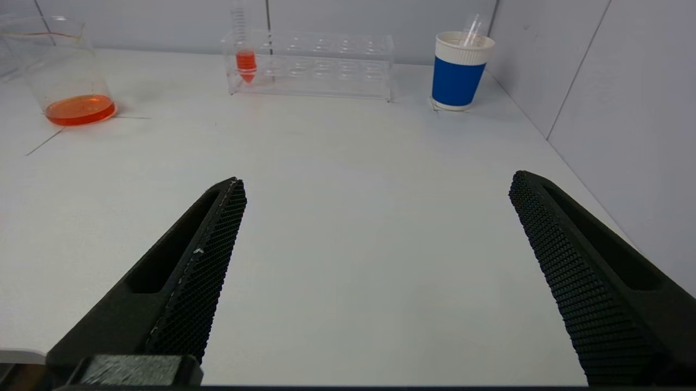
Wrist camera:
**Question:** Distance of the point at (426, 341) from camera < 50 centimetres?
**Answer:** Yes

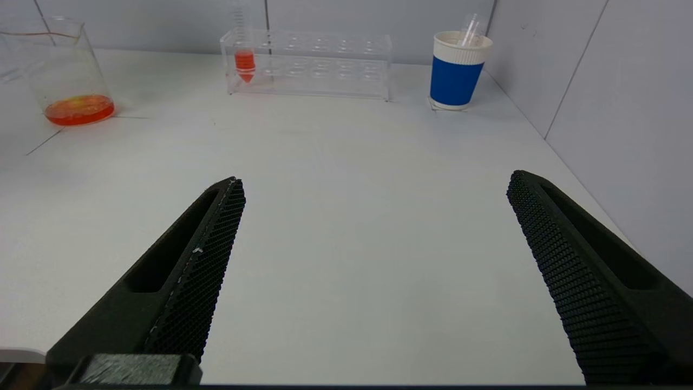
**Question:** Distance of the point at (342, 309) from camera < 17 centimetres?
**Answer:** No

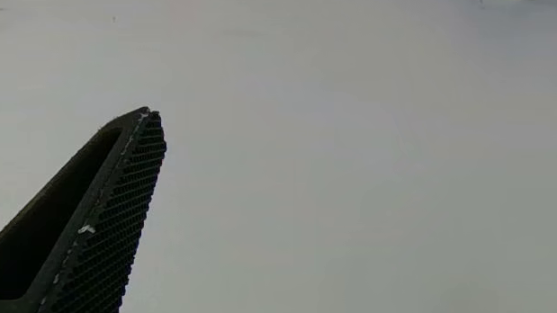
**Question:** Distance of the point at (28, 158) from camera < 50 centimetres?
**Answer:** Yes

